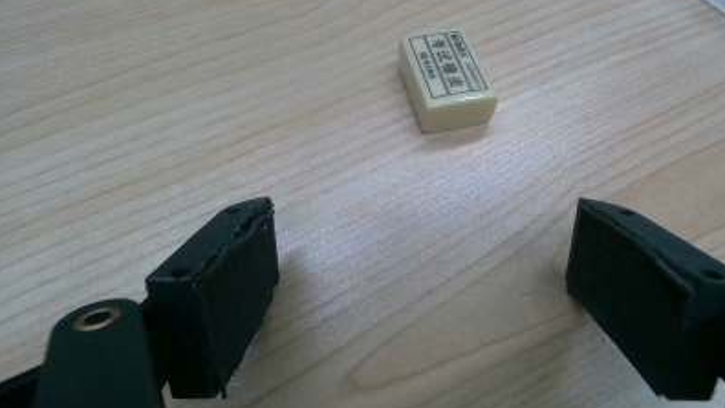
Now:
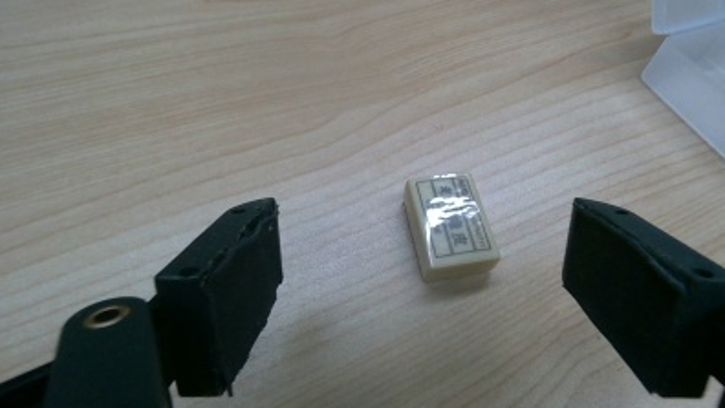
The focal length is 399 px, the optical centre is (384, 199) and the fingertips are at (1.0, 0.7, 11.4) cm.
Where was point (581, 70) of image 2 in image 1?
out of view
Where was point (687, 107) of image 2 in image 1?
out of view
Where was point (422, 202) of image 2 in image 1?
[415, 54]
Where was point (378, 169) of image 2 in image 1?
[371, 43]
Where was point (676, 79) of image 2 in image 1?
out of view
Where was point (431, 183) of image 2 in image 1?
[424, 39]
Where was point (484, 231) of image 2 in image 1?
[479, 73]
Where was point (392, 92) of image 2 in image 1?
out of view
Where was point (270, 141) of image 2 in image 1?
[261, 27]
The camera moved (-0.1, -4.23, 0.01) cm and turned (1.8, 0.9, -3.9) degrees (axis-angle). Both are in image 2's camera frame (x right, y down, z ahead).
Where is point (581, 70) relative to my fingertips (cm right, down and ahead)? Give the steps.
Match in image 1: out of view, so can't triangulate
Depth by eye: about 18.3 cm
Right of the camera = (x - centre x) * depth / focal length = (581 - 384) * 18.3 / 399 = 9.0 cm
Down from the camera = (y - centre y) * depth / focal length = (70 - 199) * 18.3 / 399 = -5.9 cm
From the fingertips = (right, down, depth) - fingertips = (9.0, -5.9, 18.3) - (1.0, 0.7, 11.4) = (8.0, -6.6, 6.9) cm
Between the fingers? no
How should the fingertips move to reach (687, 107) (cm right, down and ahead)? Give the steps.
Match in image 1: out of view, so can't triangulate
Depth by eye: about 16.5 cm
Right of the camera: about 12.7 cm
Down from the camera: about -3.9 cm
From the fingertips = (right, down, depth) - fingertips = (12.7, -3.9, 16.5) - (1.0, 0.7, 11.4) = (11.7, -4.6, 5.1) cm
Between the fingers? no
